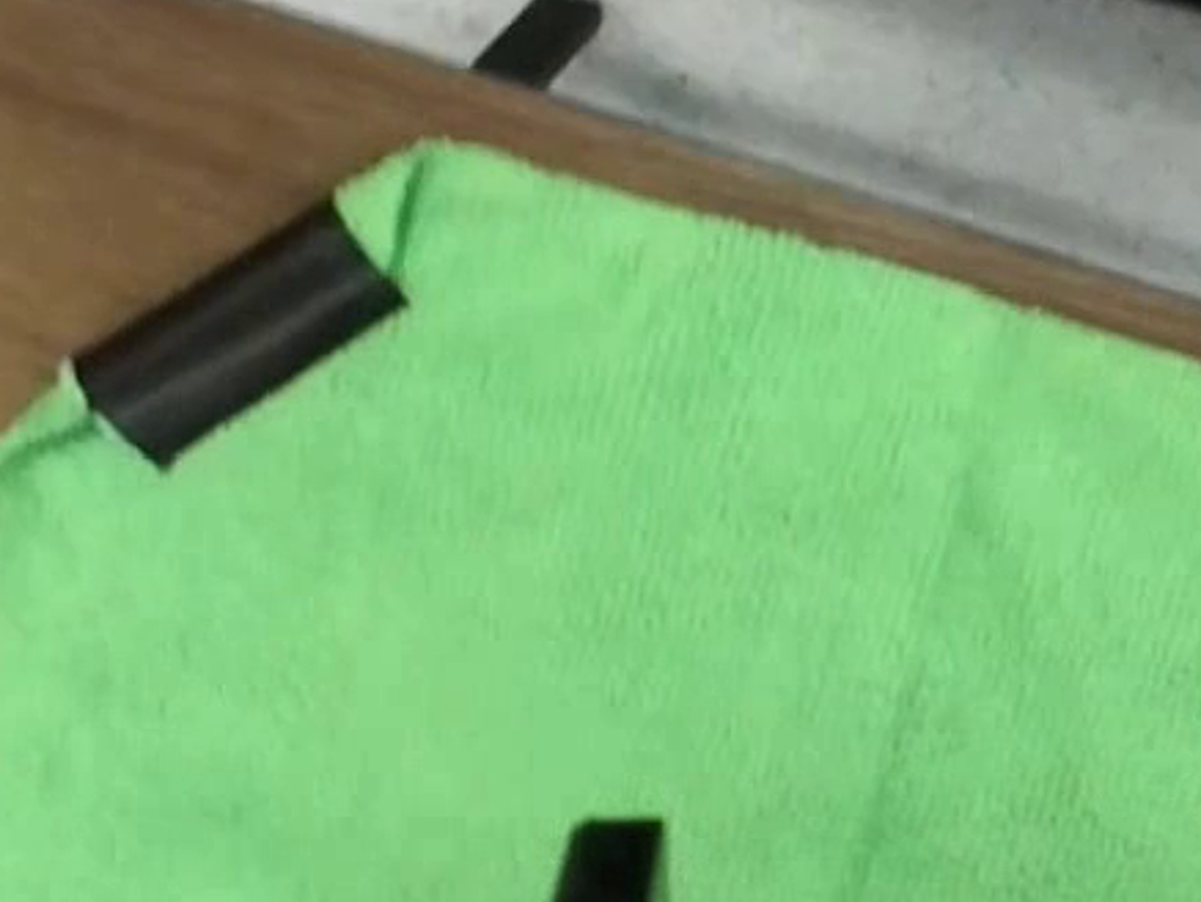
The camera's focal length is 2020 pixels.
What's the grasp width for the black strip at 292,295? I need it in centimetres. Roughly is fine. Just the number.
2

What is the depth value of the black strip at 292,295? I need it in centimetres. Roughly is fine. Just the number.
30

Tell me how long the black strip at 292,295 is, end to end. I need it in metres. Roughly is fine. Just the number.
0.05

